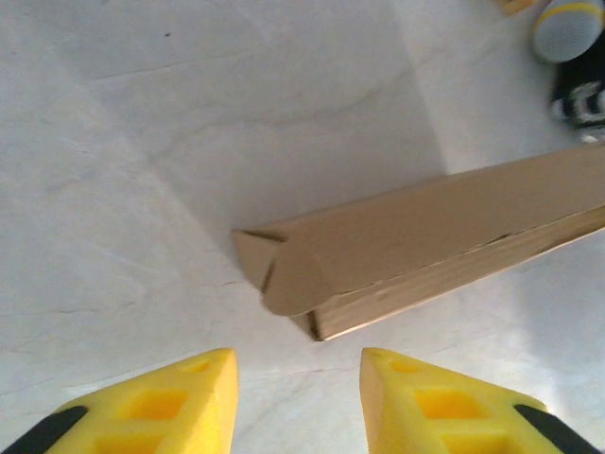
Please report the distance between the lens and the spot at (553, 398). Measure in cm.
42.9
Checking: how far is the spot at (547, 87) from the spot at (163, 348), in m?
0.433
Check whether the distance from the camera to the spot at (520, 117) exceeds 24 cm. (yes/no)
Yes.
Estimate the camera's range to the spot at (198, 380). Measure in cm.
7.3
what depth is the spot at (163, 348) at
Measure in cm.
27.0
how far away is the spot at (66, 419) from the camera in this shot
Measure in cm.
6.0
